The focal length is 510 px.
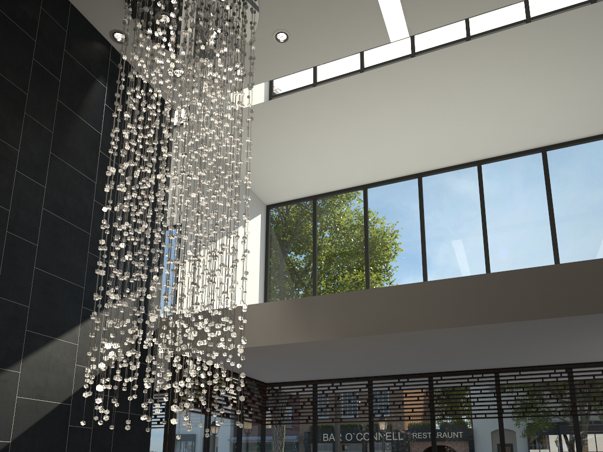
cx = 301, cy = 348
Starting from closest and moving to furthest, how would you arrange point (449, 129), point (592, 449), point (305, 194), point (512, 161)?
point (592, 449) < point (449, 129) < point (512, 161) < point (305, 194)

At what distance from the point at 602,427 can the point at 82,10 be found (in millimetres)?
7371

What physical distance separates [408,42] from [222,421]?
14.5 ft

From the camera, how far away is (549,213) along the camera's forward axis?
22.8ft

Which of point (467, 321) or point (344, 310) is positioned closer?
point (467, 321)

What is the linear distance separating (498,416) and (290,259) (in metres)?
4.05

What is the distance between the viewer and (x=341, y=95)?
245 inches

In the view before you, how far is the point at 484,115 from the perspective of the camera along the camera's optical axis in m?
6.55

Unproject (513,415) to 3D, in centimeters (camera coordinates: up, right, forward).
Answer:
(-87, 275, 659)

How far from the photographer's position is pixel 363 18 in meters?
5.15

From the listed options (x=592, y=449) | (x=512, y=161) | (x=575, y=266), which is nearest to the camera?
(x=575, y=266)

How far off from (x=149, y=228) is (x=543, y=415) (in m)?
5.20

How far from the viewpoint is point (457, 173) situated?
24.9 feet

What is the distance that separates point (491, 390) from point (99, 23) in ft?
20.4

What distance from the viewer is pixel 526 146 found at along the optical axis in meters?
7.18

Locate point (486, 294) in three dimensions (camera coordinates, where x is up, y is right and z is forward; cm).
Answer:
(50, 173, 476)

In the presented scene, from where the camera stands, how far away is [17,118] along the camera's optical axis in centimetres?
432

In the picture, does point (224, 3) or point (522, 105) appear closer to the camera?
point (224, 3)

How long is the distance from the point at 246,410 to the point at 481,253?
4037mm

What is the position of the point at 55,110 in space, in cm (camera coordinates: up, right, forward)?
(220, -228, 470)

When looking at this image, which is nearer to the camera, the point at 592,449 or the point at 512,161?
the point at 592,449

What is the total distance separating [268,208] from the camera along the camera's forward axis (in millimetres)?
8790

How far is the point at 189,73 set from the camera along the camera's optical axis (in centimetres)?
440
